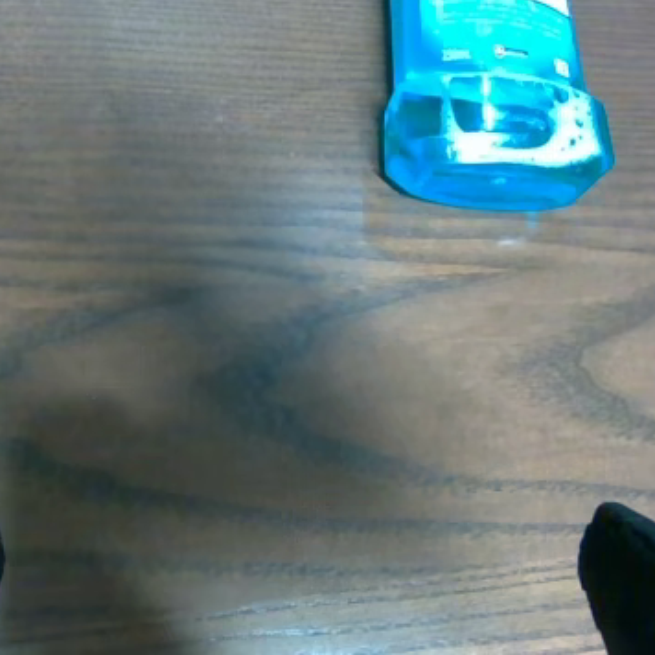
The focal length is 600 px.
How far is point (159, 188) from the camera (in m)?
0.201
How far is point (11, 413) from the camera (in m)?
0.172
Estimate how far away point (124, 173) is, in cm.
20.1
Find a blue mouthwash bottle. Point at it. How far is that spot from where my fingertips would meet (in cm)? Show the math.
Where the fingertips would meet: at (279, 536), depth ≈ 9.5 cm
Blue mouthwash bottle: at (495, 122), depth ≈ 18.7 cm
Ahead = object depth - fingertip depth = 18.7 - 9.5 = 9.2 cm
Right of the fingertips ≈ 6.7 cm
Down from the fingertips ≈ -9.8 cm
Distance = sqrt(ahead^2 + right^2 + down^2) = sqrt(9.2^2 + 6.7^2 + (-9.8)^2) = 15.0 cm
